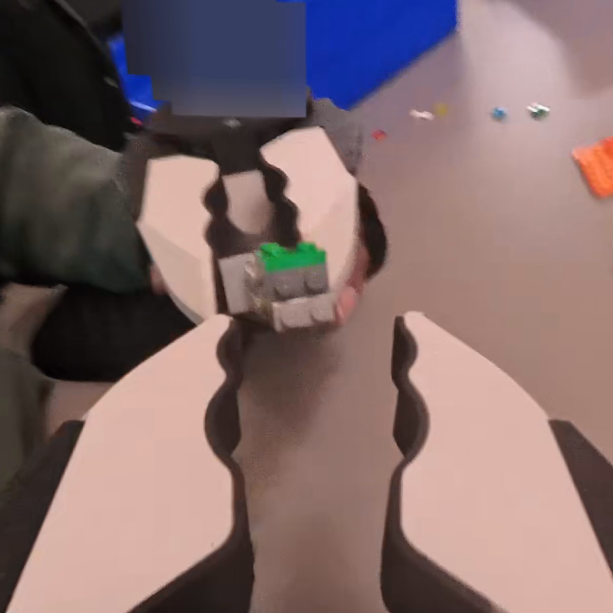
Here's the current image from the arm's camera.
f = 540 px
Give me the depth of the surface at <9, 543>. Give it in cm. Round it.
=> approximately 7cm
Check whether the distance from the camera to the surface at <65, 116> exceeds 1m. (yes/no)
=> yes
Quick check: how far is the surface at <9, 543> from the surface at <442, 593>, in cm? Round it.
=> approximately 6cm
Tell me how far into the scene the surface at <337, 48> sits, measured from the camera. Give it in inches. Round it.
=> approximately 19in
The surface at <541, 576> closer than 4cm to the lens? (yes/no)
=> no
